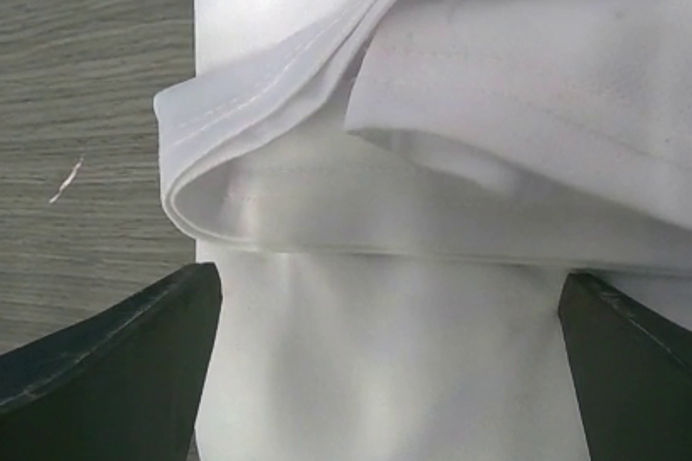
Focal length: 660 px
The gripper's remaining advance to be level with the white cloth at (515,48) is 3 centimetres.
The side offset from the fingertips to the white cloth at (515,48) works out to 3 centimetres to the right.
